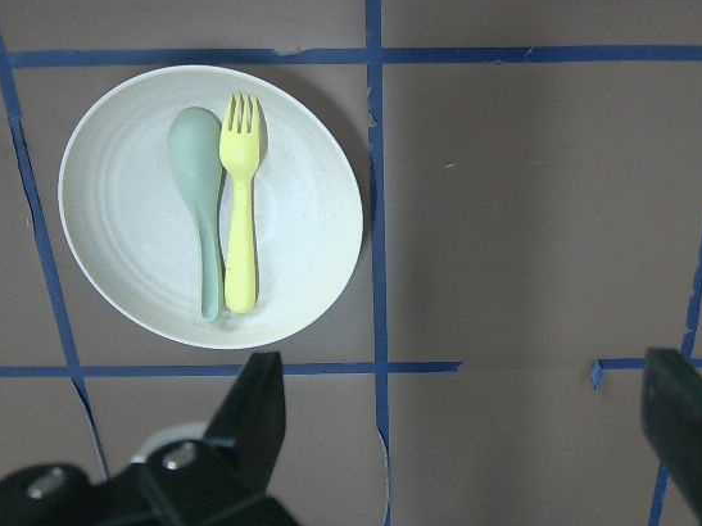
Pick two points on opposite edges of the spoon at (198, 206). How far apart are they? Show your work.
Actual span ≈ 14.9 cm
Edge pixels: (192, 108), (205, 319)
Span in pixels = √((205 - 192)² + (319 - 108)²) = 211 px
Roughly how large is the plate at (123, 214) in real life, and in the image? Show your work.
Actual span ≈ 19.8 cm
Edge pixels: (70, 137), (349, 276)
Span in pixels = √((349 - 70)² + (276 - 137)²) = 312 px
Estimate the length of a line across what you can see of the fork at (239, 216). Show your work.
Actual span ≈ 15.5 cm
Edge pixels: (239, 94), (239, 312)
Span in pixels = 312 - 94 = 218 px
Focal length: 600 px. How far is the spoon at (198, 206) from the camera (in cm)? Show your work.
Depth = focal length · actual span / span in pixels = 600 · 14.9 / 211 = 42.4 cm
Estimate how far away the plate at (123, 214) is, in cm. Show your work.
Depth = focal length · actual span / span in pixels = 600 · 19.8 / 312 = 38.1 cm
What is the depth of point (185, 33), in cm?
38.1
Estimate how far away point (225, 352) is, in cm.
46.5
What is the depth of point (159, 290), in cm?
43.3
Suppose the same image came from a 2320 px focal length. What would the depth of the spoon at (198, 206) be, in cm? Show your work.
Depth = focal length · actual span / span in pixels = 2320 · 14.9 / 211 = 163.8 cm
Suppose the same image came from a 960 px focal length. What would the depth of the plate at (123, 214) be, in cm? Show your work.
Depth = focal length · actual span / span in pixels = 960 · 19.8 / 312 = 60.9 cm
